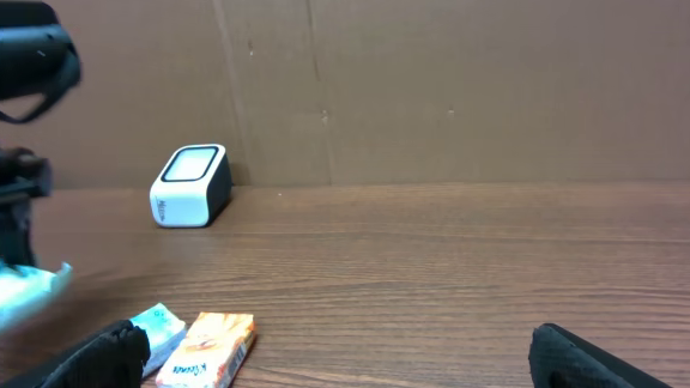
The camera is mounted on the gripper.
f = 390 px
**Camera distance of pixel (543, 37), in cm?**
51.1 centimetres

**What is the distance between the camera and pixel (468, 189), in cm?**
58.8 centimetres

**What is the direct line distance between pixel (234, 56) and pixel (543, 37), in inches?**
17.4 inches

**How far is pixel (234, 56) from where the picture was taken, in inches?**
23.7 inches

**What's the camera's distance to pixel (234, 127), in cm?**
65.4 centimetres

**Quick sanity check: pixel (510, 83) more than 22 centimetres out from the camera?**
yep

